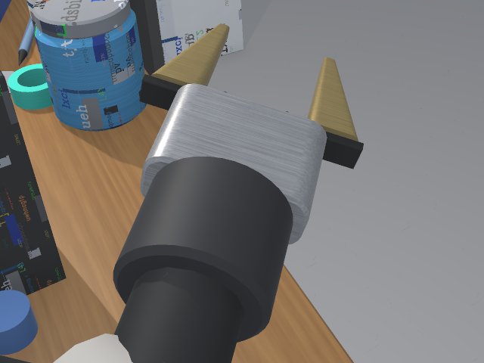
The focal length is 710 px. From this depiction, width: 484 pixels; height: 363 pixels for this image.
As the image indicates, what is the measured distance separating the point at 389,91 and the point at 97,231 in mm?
1750

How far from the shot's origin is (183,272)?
289 millimetres

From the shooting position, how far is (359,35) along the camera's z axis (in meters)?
2.42

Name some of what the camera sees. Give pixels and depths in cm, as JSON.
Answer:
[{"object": "pen", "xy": [26, 41], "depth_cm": 72.7}, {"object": "jar", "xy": [91, 61], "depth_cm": 56.7}]

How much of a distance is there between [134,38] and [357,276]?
3.642 feet

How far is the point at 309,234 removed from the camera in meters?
1.70

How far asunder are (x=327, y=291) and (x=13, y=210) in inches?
47.10

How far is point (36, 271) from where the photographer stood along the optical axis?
466mm

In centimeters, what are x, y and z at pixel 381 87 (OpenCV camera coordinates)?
(42.6, -28.7, 217.1)

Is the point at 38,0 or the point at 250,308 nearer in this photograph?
the point at 250,308

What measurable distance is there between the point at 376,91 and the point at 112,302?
1.79 metres

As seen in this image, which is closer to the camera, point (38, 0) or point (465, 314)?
point (38, 0)

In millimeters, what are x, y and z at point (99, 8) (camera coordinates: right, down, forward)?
(-113, -137, 565)

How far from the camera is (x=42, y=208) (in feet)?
1.45

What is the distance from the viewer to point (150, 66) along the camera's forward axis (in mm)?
2162

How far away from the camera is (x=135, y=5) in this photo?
2.10 meters

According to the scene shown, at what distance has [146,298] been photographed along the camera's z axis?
28.5 cm

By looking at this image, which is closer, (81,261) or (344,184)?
(81,261)
